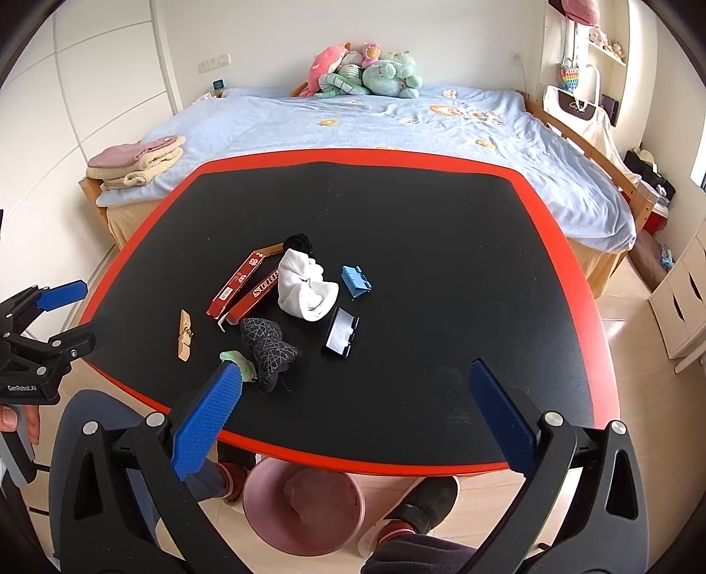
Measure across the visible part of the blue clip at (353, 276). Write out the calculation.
True size ≈ 3.5 cm
Opposite edges: (347, 265), (363, 294)
Size in the image = √((363 - 347)² + (294 - 265)²) = 33 px
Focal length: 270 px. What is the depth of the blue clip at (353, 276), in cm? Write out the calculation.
Distance = focal length × true size / size in the image = 270 × 3.5 / 33 = 28.6 cm
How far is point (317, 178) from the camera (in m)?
0.425
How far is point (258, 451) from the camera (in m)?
0.177
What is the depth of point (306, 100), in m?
1.068
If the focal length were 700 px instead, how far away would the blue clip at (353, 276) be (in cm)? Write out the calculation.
Distance = focal length × true size / size in the image = 700 × 3.5 / 33 = 74.2 cm
